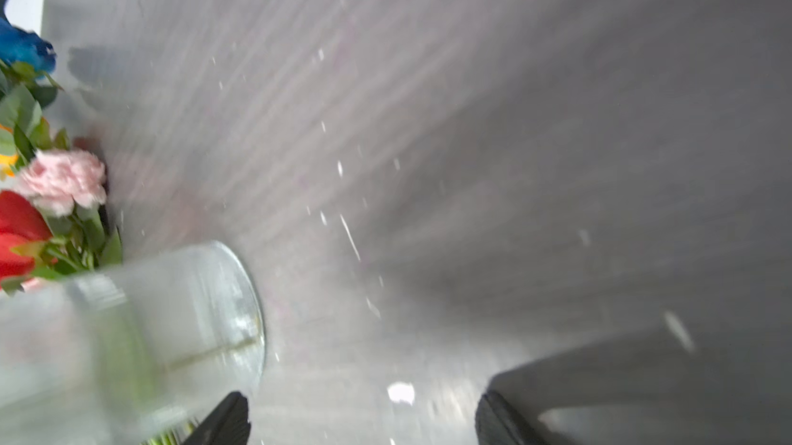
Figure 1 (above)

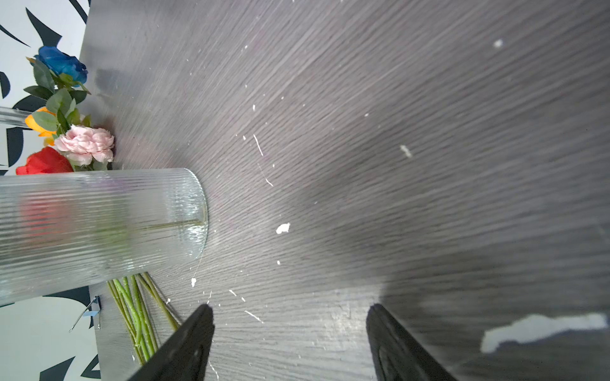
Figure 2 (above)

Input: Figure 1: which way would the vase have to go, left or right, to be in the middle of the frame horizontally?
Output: right
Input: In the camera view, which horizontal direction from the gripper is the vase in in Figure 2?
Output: left
